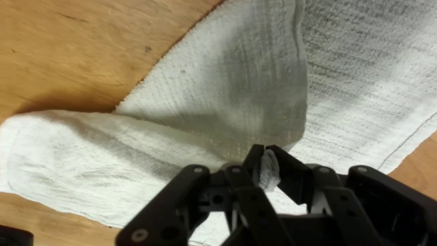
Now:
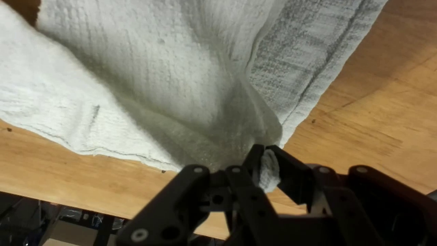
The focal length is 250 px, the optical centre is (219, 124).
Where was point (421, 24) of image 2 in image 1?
hidden
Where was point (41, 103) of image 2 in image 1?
hidden
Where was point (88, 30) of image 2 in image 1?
hidden
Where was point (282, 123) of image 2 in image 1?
hidden
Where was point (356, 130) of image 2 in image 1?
hidden
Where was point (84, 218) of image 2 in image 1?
out of view
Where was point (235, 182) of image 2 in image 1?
on the gripper
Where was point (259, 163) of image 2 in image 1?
on the gripper
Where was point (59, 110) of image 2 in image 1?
hidden
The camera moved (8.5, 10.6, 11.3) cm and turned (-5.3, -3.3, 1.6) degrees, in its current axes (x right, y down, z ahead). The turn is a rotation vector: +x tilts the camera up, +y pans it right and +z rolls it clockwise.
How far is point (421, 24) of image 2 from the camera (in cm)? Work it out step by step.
In image 1: hidden, so can't triangulate
Depth by eye ~ 15.8 cm
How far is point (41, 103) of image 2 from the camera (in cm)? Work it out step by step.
In image 1: hidden, so can't triangulate
Depth by eye ~ 21.3 cm
